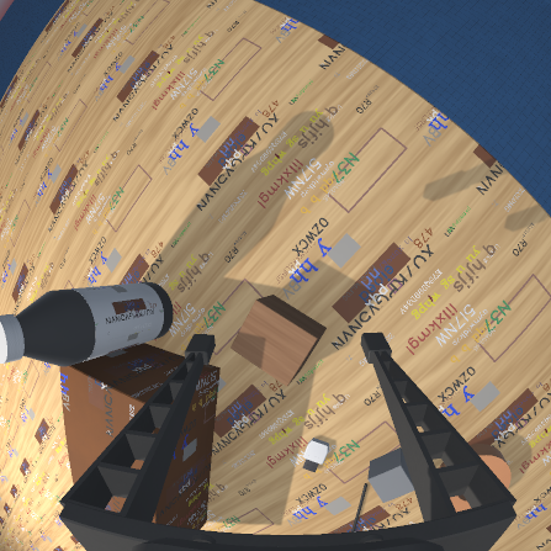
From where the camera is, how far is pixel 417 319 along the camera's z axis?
0.237m

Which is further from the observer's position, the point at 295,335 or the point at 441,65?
the point at 441,65

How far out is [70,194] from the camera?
34.8 cm

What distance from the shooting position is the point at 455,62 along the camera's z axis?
0.920 metres

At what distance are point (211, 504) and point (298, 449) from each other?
0.135 meters

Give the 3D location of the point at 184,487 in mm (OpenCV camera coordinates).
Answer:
(-80, 186, 249)

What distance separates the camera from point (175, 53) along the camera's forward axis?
29.6cm

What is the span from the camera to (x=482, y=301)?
0.722 feet

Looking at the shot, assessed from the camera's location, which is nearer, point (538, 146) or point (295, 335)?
point (295, 335)

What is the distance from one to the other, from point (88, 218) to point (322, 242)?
26.2 cm

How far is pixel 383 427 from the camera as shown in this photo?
0.246 m

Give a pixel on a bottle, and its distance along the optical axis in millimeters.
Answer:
(81, 323), 200 millimeters

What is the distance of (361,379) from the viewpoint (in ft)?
0.825

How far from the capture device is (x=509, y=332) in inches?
8.39

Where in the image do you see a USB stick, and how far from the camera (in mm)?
[314, 454], 258 mm

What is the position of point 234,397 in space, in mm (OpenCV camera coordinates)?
(-36, 109, 287)

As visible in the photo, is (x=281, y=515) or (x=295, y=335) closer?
(x=295, y=335)

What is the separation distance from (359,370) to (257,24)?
0.330 m

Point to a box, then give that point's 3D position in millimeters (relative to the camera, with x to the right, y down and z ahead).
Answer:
(116, 399), at (-112, 88, 209)

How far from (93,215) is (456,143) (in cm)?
36.2

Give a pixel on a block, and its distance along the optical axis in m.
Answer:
(277,338), 0.231 m
